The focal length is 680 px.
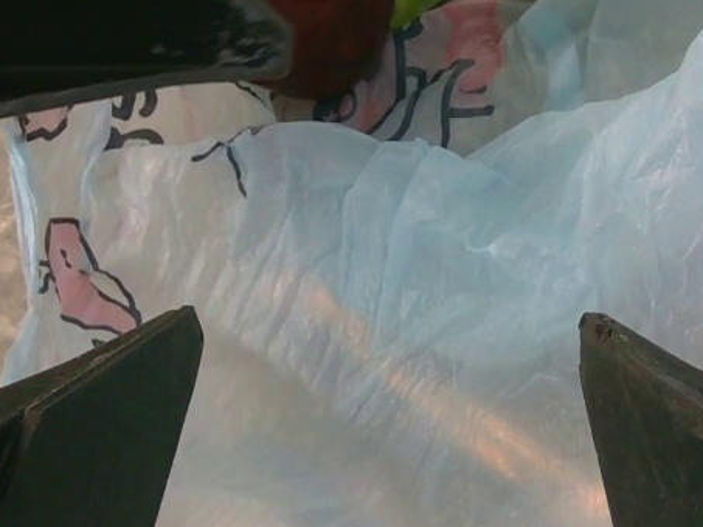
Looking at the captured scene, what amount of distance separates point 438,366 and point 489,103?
0.123 metres

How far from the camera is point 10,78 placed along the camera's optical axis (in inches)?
5.40

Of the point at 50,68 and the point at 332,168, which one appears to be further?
the point at 332,168

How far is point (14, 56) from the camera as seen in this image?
13.7cm

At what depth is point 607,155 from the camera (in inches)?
6.68

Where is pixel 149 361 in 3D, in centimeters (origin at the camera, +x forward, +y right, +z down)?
(12.8, -3.7, 1.8)

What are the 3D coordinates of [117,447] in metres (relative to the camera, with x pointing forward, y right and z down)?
(0.115, -0.038, 0.030)

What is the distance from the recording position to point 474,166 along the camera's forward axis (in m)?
0.200

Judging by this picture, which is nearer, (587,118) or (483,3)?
(587,118)

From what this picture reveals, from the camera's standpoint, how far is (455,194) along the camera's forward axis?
19.9cm

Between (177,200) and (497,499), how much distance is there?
0.149 meters

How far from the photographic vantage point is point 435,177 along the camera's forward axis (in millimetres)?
203

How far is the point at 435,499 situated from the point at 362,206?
9.5cm

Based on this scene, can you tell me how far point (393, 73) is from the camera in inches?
11.85

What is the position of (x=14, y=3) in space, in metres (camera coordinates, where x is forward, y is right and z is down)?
(0.132, -0.064, -0.050)

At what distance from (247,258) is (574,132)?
0.122m

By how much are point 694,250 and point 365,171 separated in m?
0.106

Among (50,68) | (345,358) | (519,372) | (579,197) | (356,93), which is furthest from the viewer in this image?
(356,93)

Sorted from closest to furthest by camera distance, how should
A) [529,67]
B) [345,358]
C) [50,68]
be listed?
[50,68] → [345,358] → [529,67]

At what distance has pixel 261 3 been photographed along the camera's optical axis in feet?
0.493

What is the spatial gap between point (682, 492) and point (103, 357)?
9.3 cm

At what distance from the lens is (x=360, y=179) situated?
224mm

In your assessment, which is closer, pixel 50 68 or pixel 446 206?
pixel 50 68
